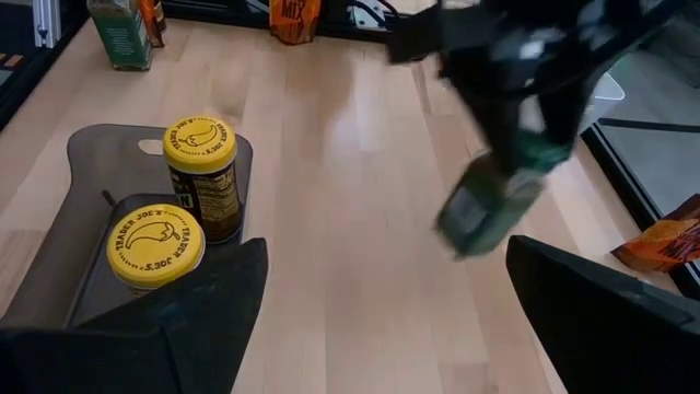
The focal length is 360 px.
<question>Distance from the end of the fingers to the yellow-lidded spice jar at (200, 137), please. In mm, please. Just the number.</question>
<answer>187</answer>
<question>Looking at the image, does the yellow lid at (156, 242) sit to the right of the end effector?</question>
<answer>no</answer>
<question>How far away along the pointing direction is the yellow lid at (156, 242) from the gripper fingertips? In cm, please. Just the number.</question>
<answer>7.7</answer>
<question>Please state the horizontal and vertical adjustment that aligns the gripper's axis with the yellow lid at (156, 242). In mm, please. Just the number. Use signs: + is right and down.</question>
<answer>[-117, 37]</answer>
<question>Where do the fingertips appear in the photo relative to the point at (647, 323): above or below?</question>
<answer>above</answer>
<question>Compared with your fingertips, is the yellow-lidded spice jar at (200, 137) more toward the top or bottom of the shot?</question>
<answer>top</answer>
